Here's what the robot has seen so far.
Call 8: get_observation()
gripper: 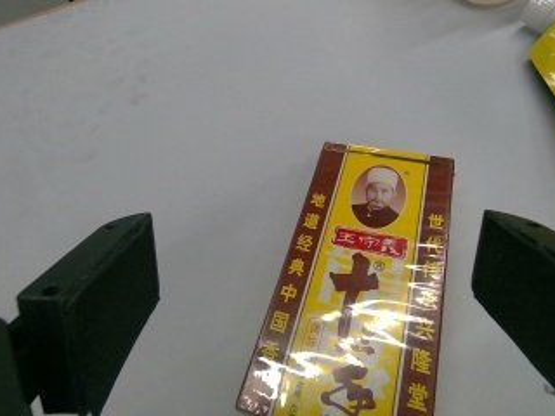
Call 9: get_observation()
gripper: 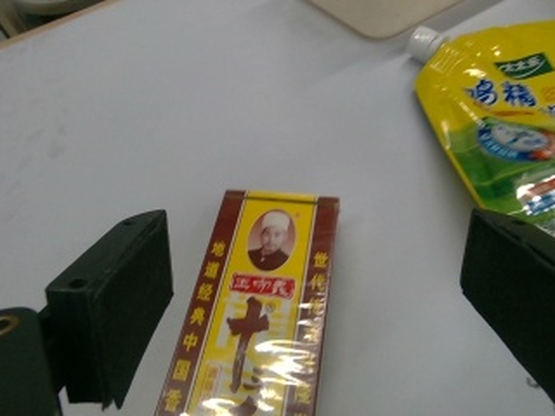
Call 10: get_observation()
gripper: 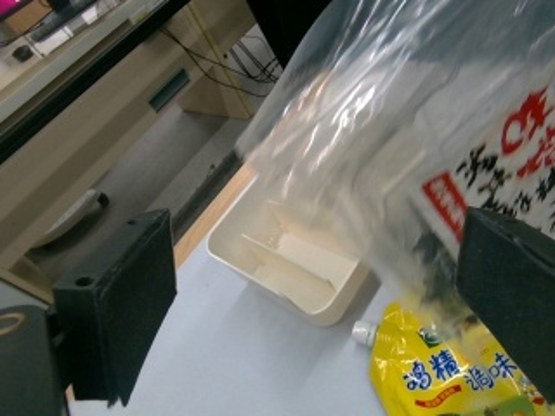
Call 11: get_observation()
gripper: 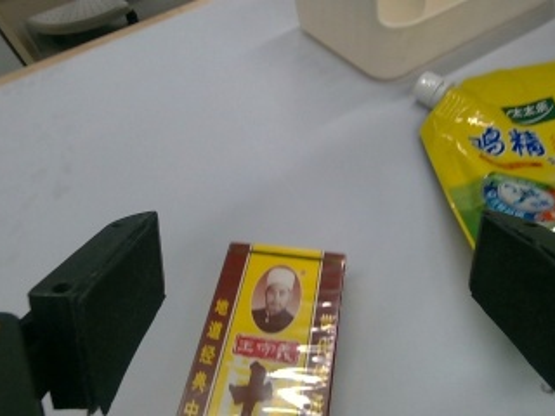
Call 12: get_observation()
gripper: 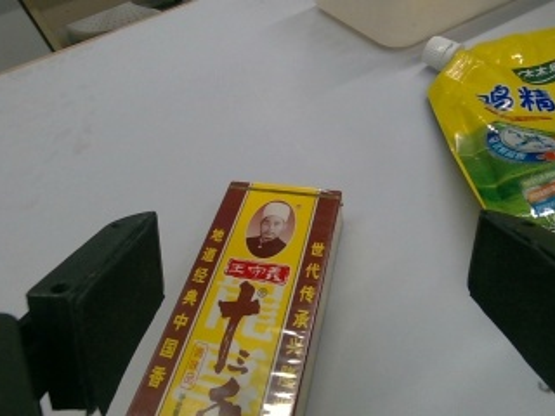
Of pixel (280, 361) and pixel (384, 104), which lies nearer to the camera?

Pixel (280, 361)

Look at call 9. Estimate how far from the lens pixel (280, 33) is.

0.31 m

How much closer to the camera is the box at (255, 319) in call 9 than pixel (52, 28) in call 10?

1.10 m

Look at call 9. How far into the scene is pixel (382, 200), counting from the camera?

0.21 m

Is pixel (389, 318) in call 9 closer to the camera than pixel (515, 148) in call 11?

Yep

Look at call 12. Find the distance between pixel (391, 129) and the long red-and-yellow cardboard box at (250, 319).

0.16 m

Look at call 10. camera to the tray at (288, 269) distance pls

0.40 m

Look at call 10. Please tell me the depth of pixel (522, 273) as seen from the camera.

0.08 m

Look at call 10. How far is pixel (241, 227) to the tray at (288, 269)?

0.07 m

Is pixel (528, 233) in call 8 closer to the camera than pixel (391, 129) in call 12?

Yep

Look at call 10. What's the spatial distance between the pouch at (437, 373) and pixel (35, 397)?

0.32 m

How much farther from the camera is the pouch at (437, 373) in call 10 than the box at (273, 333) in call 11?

0.14 m

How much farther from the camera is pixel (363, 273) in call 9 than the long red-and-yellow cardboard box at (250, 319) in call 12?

0.04 m

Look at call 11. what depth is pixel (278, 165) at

0.25 m

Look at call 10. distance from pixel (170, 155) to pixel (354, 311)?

1.72 m

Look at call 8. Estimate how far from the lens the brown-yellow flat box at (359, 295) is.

0.13 m

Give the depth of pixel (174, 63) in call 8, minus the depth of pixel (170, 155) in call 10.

-1.65 m

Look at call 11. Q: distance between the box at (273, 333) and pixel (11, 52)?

1.39 m

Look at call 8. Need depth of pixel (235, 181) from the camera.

0.20 m

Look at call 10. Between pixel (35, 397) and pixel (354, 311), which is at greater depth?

Pixel (354, 311)

